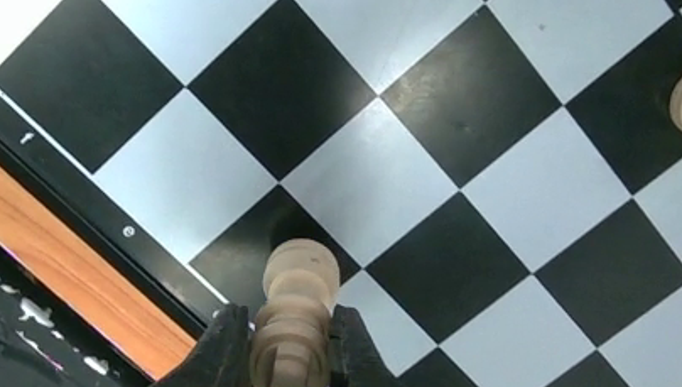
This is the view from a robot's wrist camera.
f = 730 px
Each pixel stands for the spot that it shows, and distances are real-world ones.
Measured point to point, point (x=56, y=87) and point (x=17, y=4) are 19 millimetres apart.
From where the picture was taken, point (x=56, y=87) is about 165 millimetres away.
In camera coordinates, point (x=387, y=215) has a depth of 181 millimetres.
Point (x=478, y=215) lies at roughly 183 millimetres from the camera.
Point (x=17, y=4) is at a depth of 159 millimetres.
distance from point (x=529, y=93) to point (x=478, y=215) is roughly 32 millimetres
